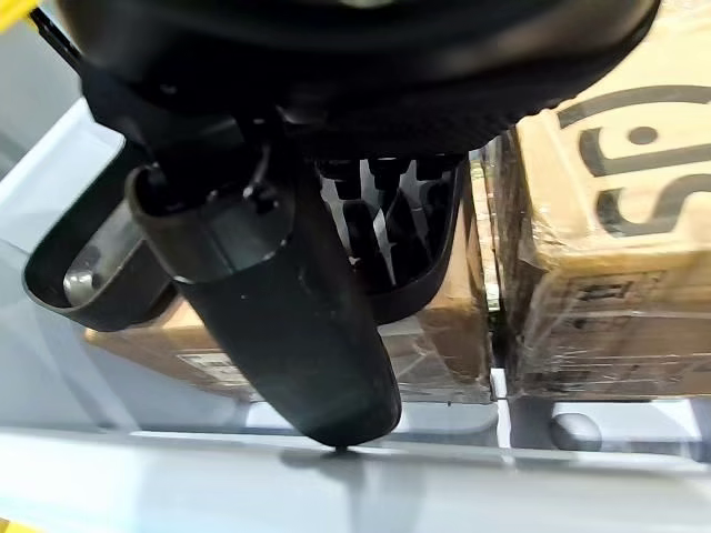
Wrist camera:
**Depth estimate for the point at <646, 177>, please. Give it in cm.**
Its depth is about 9.1 cm.

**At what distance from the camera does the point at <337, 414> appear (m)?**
0.078 m, roughly.

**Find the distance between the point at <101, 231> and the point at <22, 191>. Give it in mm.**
Around 105 mm.

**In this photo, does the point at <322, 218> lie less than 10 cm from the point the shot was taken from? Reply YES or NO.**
YES

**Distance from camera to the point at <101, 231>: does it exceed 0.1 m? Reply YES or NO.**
YES

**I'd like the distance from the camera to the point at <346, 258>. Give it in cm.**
About 6.7 cm from the camera.

